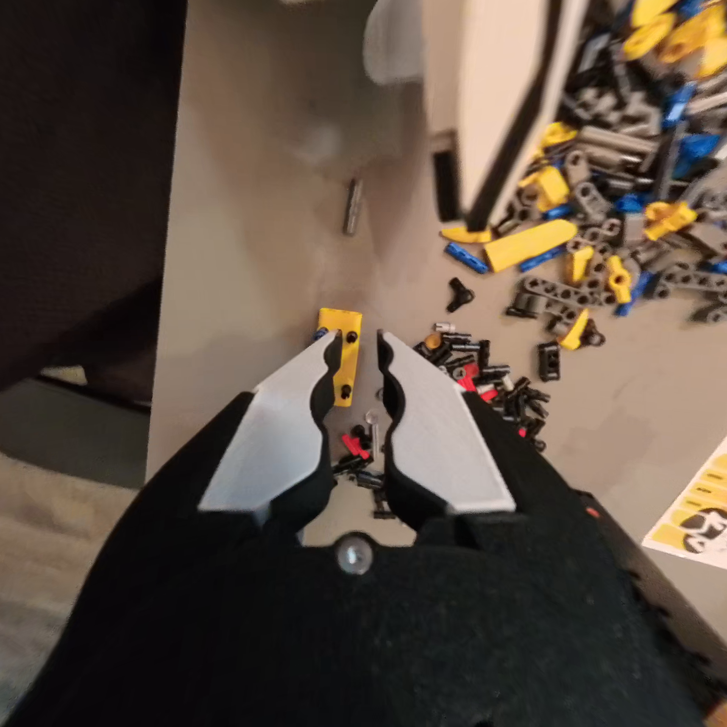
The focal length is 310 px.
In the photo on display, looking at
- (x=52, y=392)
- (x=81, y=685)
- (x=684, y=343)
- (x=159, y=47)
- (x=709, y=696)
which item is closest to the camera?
(x=81, y=685)

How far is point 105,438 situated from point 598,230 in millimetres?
397

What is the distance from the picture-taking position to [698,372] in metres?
0.173

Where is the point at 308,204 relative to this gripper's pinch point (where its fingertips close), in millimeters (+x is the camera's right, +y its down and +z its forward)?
(-28, -66, 2)

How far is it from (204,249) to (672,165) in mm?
223

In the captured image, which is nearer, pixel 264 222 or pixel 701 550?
pixel 264 222

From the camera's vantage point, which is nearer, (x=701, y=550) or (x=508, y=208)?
(x=508, y=208)

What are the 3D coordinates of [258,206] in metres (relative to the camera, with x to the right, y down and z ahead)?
(-0.054, -0.080, 0.156)

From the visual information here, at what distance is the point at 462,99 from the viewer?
0.052m

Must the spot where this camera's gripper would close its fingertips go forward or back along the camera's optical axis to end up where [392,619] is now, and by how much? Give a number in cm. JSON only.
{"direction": "back", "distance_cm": 10.8}

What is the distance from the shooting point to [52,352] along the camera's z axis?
0.578ft

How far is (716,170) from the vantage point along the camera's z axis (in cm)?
13.4

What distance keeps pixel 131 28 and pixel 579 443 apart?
1.023ft

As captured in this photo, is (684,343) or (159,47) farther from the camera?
(684,343)

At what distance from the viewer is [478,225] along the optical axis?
76mm

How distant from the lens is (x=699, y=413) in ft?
0.593

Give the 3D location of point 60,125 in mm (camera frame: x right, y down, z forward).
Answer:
(-128, -101, 129)

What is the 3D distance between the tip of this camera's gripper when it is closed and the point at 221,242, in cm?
9.1

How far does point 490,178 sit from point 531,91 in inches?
0.67

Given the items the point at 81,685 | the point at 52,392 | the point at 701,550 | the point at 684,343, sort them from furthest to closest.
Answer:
the point at 52,392
the point at 701,550
the point at 684,343
the point at 81,685

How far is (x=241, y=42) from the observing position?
5.27 inches

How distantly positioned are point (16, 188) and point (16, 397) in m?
0.249

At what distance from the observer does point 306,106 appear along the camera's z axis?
0.140 metres

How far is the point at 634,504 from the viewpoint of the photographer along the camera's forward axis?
0.204 m

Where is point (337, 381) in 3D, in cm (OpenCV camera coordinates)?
(-1.5, 1.0, 17.8)

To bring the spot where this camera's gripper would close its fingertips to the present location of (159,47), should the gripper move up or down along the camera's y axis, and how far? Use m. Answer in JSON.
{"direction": "up", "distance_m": 0.130}

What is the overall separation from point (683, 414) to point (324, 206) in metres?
0.239
